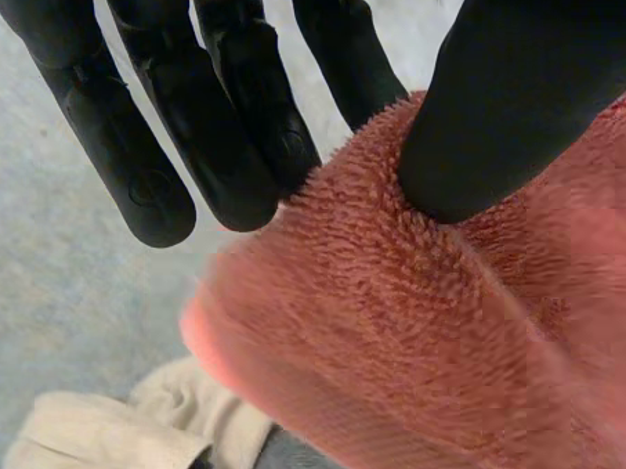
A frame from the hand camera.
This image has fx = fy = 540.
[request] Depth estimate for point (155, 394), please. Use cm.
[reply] Roughly 39.1 centimeters.
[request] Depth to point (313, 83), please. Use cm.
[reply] It's 74.3 centimeters away.
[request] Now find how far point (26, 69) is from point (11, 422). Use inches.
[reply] roughly 16.1 inches
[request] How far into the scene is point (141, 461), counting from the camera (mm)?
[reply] 267 millimeters from the camera.
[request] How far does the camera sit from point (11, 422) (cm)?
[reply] Maybe 63.2 centimeters.
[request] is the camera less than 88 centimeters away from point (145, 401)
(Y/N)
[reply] Y.
